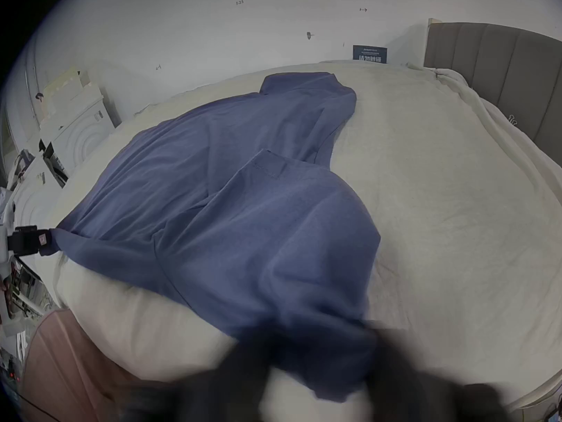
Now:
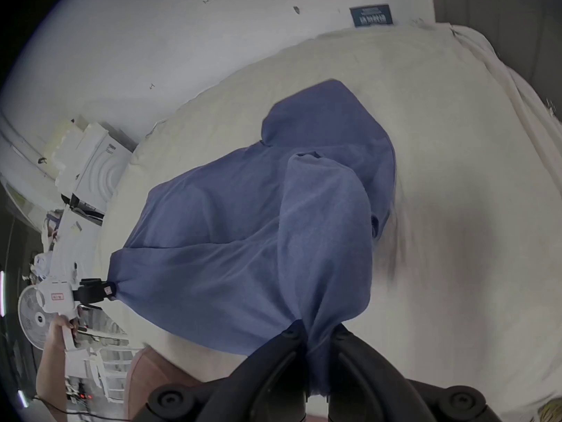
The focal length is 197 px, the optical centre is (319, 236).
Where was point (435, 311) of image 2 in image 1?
[433, 239]
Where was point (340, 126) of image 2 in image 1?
[331, 104]
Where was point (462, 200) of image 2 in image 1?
[440, 159]
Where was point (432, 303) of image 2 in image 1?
[427, 231]
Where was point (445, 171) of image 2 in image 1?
[423, 140]
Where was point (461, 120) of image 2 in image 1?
[436, 118]
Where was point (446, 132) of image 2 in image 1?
[423, 121]
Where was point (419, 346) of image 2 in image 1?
[423, 279]
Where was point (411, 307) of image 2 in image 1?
[404, 232]
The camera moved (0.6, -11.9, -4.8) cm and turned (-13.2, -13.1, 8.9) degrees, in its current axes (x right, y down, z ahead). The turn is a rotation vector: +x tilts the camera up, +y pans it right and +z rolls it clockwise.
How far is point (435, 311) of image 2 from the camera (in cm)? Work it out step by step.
Match in image 1: (433, 239)
Lens distortion: too large to triangulate
Estimated depth ≈ 16.4 cm
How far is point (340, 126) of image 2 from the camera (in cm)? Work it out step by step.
Match in image 1: (331, 104)
Lens distortion: too large to triangulate
Estimated depth ≈ 26.5 cm
